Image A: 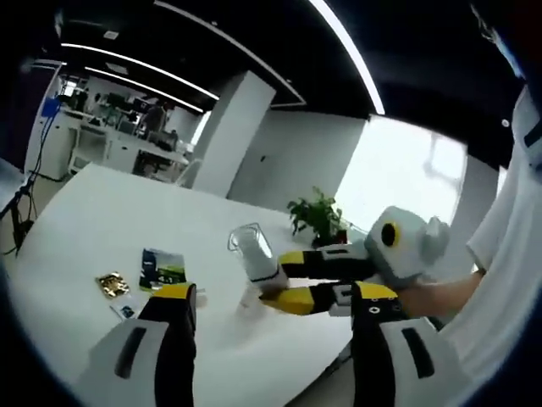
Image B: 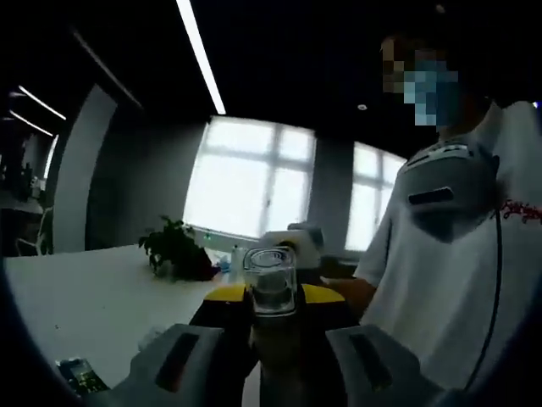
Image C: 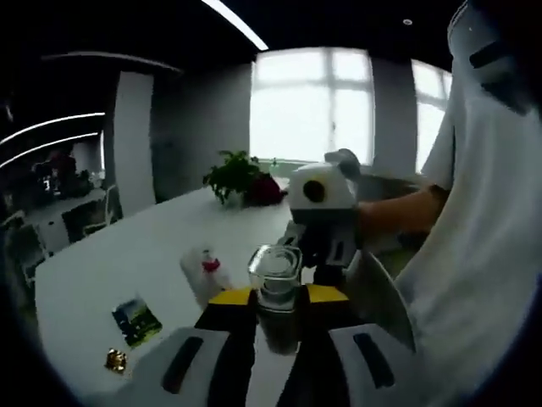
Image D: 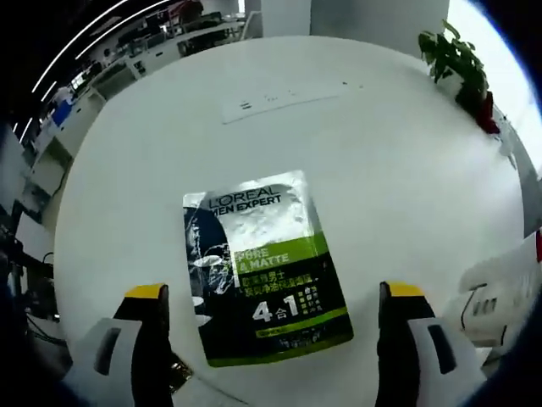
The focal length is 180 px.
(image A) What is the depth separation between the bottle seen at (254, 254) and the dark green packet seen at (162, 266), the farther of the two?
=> 0.22 m.
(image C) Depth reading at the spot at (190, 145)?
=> It's roughly 2.90 m from the lens.
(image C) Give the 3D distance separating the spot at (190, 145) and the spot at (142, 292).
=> About 3.06 m.
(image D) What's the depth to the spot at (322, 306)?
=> About 0.12 m.
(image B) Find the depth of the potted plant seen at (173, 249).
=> 0.89 m.
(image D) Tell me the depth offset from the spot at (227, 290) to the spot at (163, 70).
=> 0.30 m.
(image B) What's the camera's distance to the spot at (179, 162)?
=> Estimated at 2.48 m.
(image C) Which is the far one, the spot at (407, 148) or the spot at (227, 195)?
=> My answer is the spot at (407, 148).
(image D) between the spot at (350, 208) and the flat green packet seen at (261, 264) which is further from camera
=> That's the spot at (350, 208).
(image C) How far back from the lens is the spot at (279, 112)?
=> I'd estimate 2.35 m.
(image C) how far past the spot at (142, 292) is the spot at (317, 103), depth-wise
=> 1.77 m farther.
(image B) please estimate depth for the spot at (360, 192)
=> Approximately 2.68 m.
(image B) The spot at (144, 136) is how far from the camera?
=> It's roughly 2.44 m from the lens.
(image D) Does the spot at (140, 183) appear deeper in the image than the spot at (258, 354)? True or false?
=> true
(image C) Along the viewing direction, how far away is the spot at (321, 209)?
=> Estimated at 0.19 m.
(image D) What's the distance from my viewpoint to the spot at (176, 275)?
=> 0.13 m, roughly.
